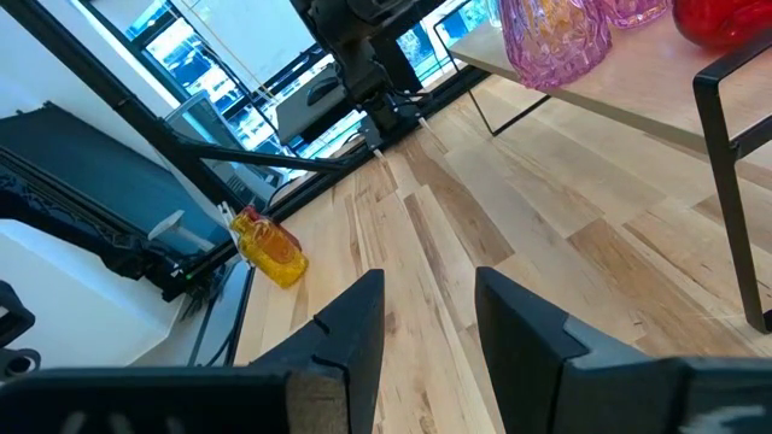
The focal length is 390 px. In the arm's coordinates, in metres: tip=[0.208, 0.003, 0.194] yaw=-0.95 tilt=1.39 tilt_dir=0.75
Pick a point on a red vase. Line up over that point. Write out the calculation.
Red vase: at (717, 23)
Where the gripper would land: below the image
Gap right in the image ~ 0.154 m
Gap up in the image ~ 0.138 m
Image right, in the arm's axes = (cos(yaw), sin(yaw)) = (cos(-0.95), sin(-0.95)) = (0.582, -0.813)
Image up, in the arm's axes = (-sin(yaw), cos(yaw)) = (0.813, 0.582)
Move = gap right * image right + gap up * image up = 0.154 * (0.582, -0.813) + 0.138 * (0.813, 0.582) = (0.202, -0.045) m
New position = tip + move = (0.208, 0.003) + (0.202, -0.045) = (0.410, -0.042) m
Distance to move = sqrt(0.202**2 + (-0.045)**2) = 0.207 m
Already lined up (within 0.02 m)? 0.207 >= 0.02, so no
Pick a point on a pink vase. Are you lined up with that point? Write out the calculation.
Pink vase: at (556, 29)
Where the gripper would land: below the image
Gap right in the image ~ 0.103 m
Gap up in the image ~ 0.215 m
Image right, in the arm's axes = (cos(yaw), sin(yaw)) = (cos(-0.95), sin(-0.95)) = (0.582, -0.813)
Image up, in the arm's axes = (-sin(yaw), cos(yaw)) = (0.813, 0.582)
Move = gap right * image right + gap up * image up = 0.103 * (0.582, -0.813) + 0.215 * (0.813, 0.582) = (0.235, 0.041) m
New position = tip + move = (0.208, 0.003) + (0.235, 0.041) = (0.443, 0.044) m
Distance to move = sqrt(0.235**2 + 0.041**2) = 0.239 m
Lined up (within 0.02 m)? 0.239 >= 0.02, so no
